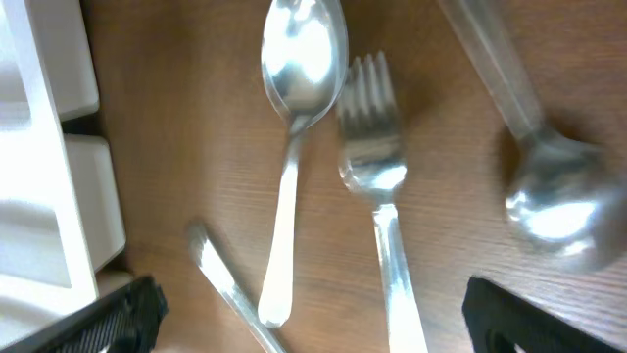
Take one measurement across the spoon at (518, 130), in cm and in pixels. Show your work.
True span ≈ 12.2 cm
Edges: (456, 34), (605, 264)
Span in pixels = √((605 - 456)² + (264 - 34)²) = 274 px
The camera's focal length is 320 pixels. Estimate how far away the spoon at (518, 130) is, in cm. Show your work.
Distance from the camera = focal length · true span / span in pixels = 320 · 12.2 / 274 = 14.2 cm
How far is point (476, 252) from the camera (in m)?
0.158
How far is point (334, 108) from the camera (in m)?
0.166
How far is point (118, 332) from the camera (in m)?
0.074
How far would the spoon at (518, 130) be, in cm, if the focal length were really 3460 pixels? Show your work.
Distance from the camera = focal length · true span / span in pixels = 3460 · 12.2 / 274 = 154.1 cm
